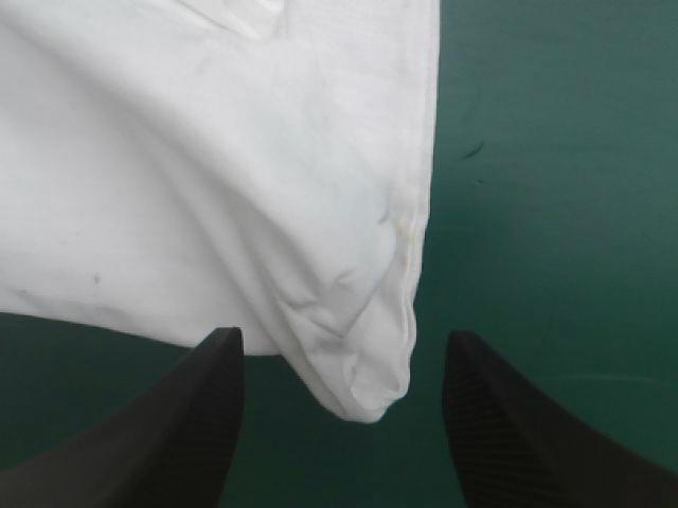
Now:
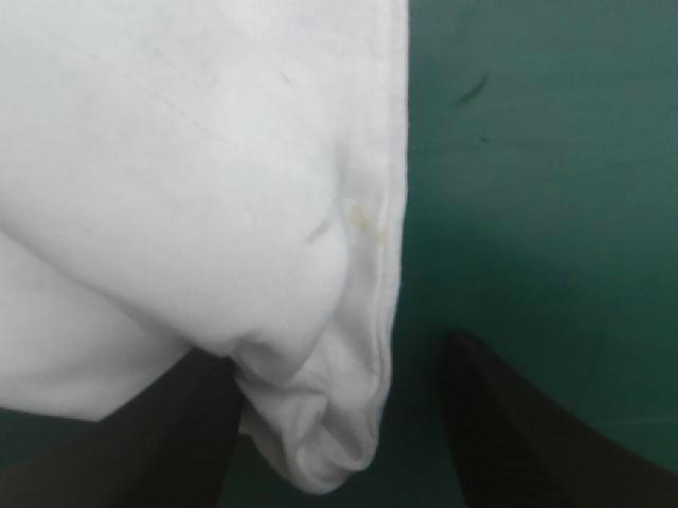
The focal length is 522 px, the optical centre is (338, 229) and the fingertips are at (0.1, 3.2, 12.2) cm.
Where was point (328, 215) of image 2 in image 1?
[387, 213]
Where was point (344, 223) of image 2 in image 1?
[392, 223]
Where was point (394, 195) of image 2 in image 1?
[421, 212]
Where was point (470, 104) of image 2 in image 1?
[472, 159]
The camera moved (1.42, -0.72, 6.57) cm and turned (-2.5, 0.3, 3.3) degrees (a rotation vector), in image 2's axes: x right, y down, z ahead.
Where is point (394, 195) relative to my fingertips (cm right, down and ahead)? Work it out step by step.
Same point in image 1: (421, 212)
Lens distortion: small
Without the rotation = (421, 212) rotated by (2.5, -0.3, -3.3) degrees = (417, 185)
Parallax in x = 417 - 394 = 23 px
Pixels from centre = 417 - 338 = 79 px
Depth = (focal length * move right - pixels from centre * move ahead) / parallax = (522 * 1.42 - 79 * 6.57) / 23 = (741.24 - 519.03) / 23 = 222.21 / 23 = 9.7 cm
Right of the camera = (x - centre x) * depth / focal length = (394 - 338) * 9.7 / 522 = 1.0 cm
Down from the camera = (y - centre y) * depth / focal length = (195 - 229) * 9.7 / 522 = -0.6 cm
Offset = (right, down, depth) - fingertips = (1.0, -0.6, 9.7) - (0.1, 3.2, 12.2) = (0.9, -3.8, -2.5) cm
Between the fingers? no
